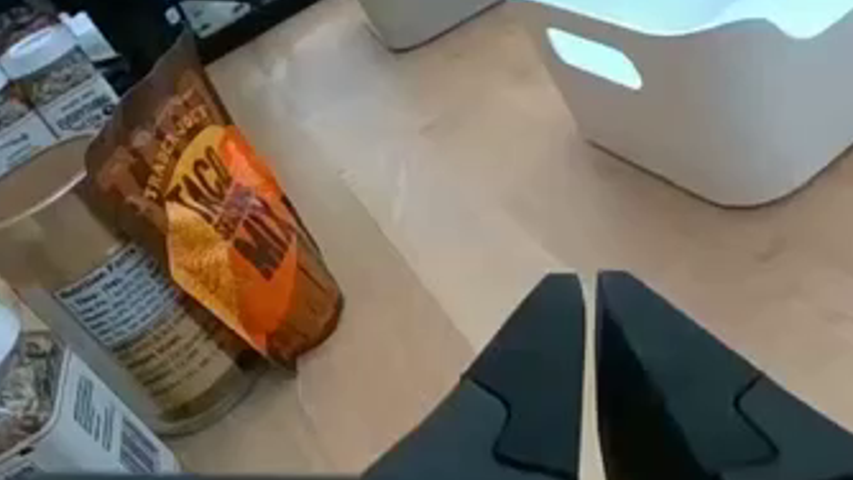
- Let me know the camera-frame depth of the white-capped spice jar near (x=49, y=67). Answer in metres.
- 0.497 m or so.
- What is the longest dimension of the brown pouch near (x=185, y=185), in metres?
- Looks like 0.121 m.
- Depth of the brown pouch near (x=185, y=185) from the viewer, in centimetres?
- It's 30.0 cm away.
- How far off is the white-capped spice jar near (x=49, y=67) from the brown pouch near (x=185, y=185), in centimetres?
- Roughly 26.1 cm.
